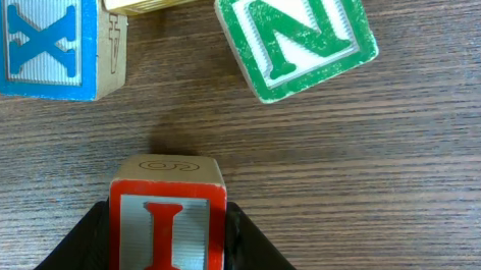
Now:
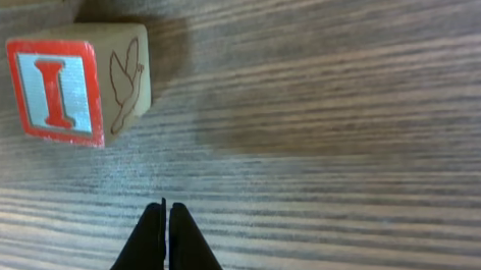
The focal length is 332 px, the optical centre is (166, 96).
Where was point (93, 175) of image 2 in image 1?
hidden
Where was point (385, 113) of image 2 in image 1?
[404, 208]
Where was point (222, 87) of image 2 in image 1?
[273, 178]
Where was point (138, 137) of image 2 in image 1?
hidden
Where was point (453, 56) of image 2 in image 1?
[453, 169]
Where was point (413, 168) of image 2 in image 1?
[420, 253]
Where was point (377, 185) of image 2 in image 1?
[392, 267]
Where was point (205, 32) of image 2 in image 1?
[265, 130]
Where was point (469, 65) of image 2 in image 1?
[463, 177]
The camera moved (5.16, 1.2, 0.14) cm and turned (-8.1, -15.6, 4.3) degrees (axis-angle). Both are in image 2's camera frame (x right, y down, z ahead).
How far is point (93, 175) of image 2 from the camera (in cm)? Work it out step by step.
Match in image 1: hidden, so can't triangulate
Estimated depth ~ 13.7 cm
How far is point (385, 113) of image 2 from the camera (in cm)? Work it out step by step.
Match in image 1: (404, 208)
Lens distortion: small
Without the rotation = (404, 208) rotated by (8.1, 15.6, -4.3) degrees = (573, 156)
Shift in x = 573 - 385 = 188 px
Pixels from centre = 573 - 166 = 407 px
Depth = (focal length * move right - pixels from centre * move ahead) / shift = (332 * 5.16 - 407 * 0.14) / 188 = (1713.12 - 56.98) / 188 = 1656.14 / 188 = 8.8 cm
